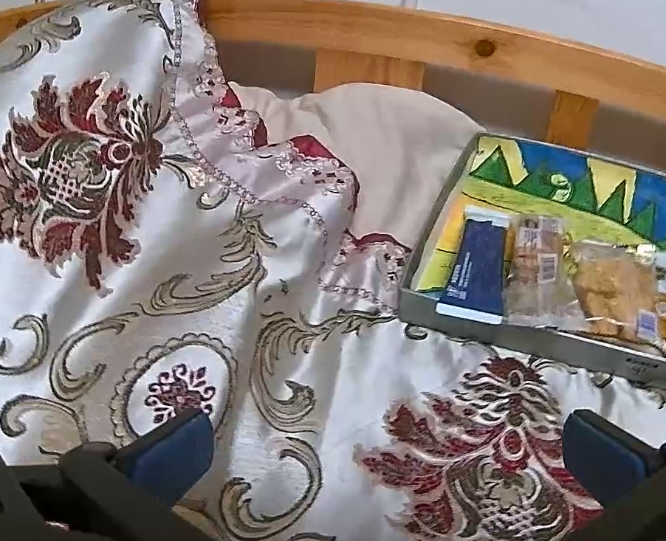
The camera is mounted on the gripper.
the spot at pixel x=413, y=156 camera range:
531mm
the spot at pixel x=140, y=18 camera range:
420mm
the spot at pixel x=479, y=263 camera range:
410mm
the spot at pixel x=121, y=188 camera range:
363mm
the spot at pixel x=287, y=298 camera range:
366mm
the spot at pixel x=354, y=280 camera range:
435mm
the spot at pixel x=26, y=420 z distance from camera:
247mm
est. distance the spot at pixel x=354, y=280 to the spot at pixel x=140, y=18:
295mm
